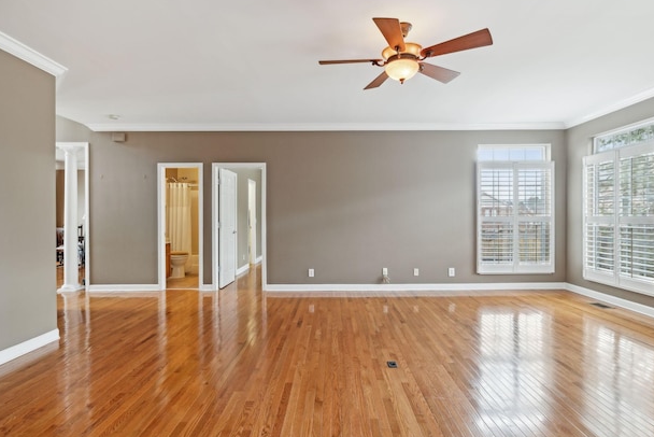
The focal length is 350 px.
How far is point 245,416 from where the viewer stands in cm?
216

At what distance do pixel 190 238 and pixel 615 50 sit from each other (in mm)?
7547

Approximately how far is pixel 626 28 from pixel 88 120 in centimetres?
655

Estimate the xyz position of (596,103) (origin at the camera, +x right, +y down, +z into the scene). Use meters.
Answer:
(3.62, -1.54, 4.61)

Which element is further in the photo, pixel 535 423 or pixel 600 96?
pixel 600 96

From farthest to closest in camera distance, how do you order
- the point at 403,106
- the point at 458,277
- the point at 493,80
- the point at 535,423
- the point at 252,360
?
the point at 458,277
the point at 403,106
the point at 493,80
the point at 252,360
the point at 535,423

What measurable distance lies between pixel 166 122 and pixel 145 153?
26.6 inches

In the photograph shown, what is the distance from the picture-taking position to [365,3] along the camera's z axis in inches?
93.9

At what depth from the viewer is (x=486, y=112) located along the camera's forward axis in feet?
16.4

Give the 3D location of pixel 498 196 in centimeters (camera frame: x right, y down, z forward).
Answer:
(278, -36, 561)

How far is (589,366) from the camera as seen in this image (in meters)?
2.80

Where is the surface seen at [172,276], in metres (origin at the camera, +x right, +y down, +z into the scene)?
(-3.11, 1.16, 7.08)

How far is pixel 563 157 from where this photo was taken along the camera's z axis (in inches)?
222

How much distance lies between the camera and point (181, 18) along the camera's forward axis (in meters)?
2.60

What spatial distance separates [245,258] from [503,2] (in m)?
6.66

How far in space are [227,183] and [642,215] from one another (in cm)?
594

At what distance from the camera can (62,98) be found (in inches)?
172

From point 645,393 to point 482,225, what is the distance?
11.3 feet

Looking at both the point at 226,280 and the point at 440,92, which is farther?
the point at 226,280

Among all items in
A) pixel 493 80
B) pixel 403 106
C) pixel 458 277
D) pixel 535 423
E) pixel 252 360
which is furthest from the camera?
pixel 458 277

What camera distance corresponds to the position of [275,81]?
3.80 metres

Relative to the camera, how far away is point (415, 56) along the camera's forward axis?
2530 millimetres
